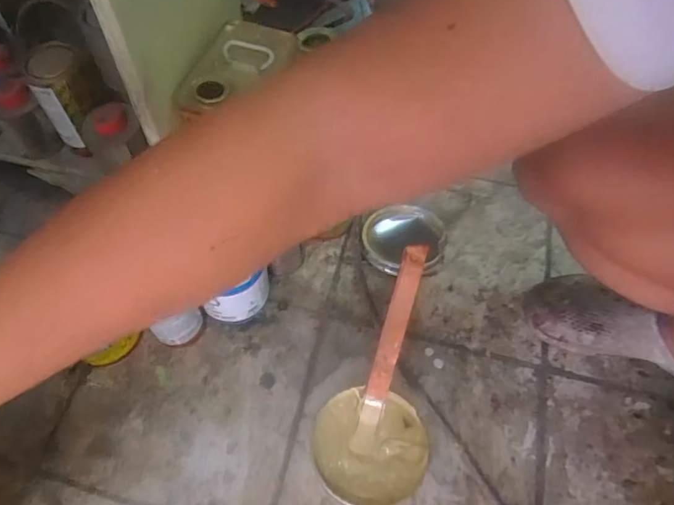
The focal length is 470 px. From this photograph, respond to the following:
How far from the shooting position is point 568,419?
634 millimetres

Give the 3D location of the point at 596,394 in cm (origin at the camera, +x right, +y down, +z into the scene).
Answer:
(34.0, 18.9, 65.2)

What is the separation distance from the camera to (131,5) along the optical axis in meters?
0.768

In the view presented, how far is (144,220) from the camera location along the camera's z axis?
8.22 inches

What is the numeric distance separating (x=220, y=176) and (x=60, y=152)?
561 mm

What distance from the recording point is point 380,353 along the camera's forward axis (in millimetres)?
544

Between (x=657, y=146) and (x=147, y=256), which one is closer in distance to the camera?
(x=147, y=256)

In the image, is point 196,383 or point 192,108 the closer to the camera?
point 192,108

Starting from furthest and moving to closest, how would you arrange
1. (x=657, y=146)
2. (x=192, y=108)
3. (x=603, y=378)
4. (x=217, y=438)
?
1. (x=603, y=378)
2. (x=217, y=438)
3. (x=192, y=108)
4. (x=657, y=146)

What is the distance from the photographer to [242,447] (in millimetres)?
576

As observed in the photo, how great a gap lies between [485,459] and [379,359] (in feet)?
0.648

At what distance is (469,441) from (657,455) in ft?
0.764

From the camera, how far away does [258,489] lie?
55.1cm

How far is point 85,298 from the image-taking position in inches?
8.29

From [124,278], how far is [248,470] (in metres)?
0.432

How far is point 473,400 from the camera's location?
2.076 feet

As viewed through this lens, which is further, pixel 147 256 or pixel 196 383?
pixel 196 383

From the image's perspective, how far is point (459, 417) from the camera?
0.617 metres

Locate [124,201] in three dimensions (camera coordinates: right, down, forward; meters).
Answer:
(-0.097, -0.023, 0.205)

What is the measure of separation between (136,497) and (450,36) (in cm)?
57.6

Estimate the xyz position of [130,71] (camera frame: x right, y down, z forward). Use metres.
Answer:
(-0.205, -0.179, 0.447)

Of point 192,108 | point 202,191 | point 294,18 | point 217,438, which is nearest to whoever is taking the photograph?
point 202,191

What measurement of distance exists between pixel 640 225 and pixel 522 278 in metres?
0.390
